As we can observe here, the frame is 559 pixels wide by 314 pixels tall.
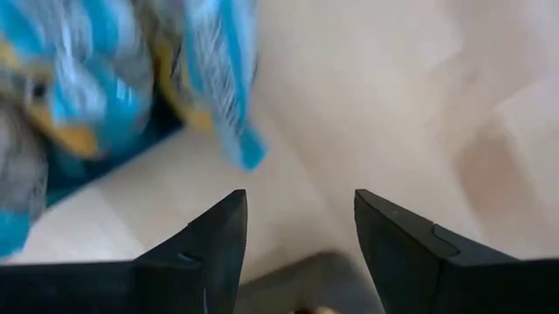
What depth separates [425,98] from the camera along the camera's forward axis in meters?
0.20

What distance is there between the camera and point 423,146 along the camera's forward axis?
207 mm

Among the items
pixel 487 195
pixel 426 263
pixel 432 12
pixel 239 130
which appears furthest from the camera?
pixel 487 195

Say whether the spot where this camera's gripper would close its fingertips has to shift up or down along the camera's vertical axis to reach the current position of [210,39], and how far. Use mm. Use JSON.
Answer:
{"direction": "up", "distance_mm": 52}

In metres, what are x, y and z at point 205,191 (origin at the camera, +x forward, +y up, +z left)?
(0.214, -0.026, 0.054)

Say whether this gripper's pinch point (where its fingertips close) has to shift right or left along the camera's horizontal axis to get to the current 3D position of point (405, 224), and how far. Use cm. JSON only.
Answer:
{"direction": "right", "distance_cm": 2.4}

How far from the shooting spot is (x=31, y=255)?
0.22 meters

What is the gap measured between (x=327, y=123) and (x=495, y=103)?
12.1 cm

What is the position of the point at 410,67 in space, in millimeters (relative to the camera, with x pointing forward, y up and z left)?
(197, 63, -93)

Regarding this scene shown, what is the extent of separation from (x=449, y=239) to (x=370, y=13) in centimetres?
17.1

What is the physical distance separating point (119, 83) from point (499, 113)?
0.24 m

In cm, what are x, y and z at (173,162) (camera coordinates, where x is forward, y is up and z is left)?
(21.0, -0.4, 7.7)

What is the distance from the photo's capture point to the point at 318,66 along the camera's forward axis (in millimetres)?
197

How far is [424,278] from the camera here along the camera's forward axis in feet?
0.21

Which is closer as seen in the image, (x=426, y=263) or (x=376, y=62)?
(x=426, y=263)

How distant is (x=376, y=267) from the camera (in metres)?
0.09

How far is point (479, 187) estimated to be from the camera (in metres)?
0.21

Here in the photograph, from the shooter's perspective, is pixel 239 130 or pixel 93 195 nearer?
pixel 239 130

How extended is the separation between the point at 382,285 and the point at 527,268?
0.161ft

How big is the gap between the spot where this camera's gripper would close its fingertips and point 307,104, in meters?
0.11

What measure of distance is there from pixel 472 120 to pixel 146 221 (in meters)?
0.26

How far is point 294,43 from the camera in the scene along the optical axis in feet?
0.64

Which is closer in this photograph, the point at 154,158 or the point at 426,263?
the point at 426,263

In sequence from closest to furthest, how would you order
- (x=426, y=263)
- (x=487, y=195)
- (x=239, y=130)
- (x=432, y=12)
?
(x=426, y=263)
(x=239, y=130)
(x=432, y=12)
(x=487, y=195)

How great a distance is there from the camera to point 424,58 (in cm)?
19.6

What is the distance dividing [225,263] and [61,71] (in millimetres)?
65

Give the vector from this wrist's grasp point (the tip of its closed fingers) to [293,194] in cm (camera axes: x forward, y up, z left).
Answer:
(10.5, -1.0, -0.1)
